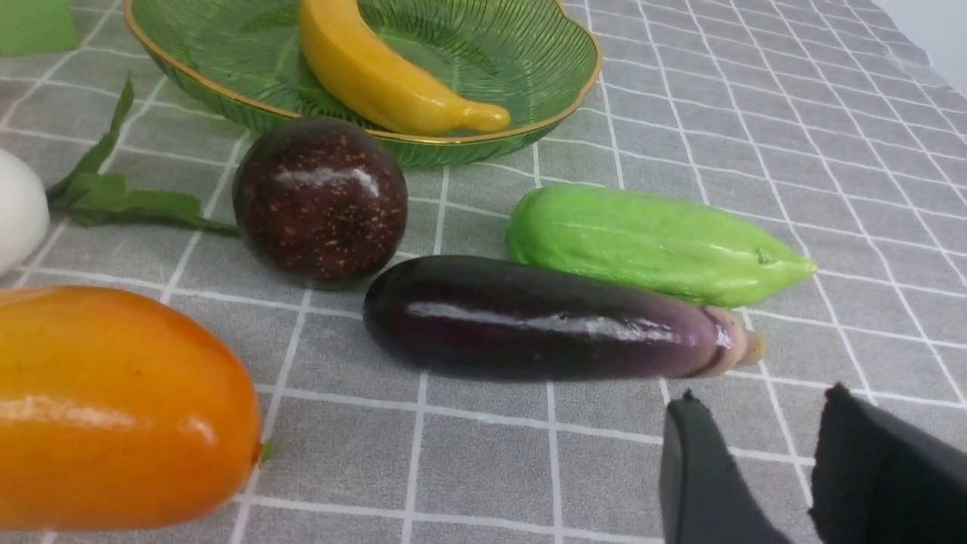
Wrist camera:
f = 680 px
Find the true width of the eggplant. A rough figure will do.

~40 mm.

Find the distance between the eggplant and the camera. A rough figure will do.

~242 mm.

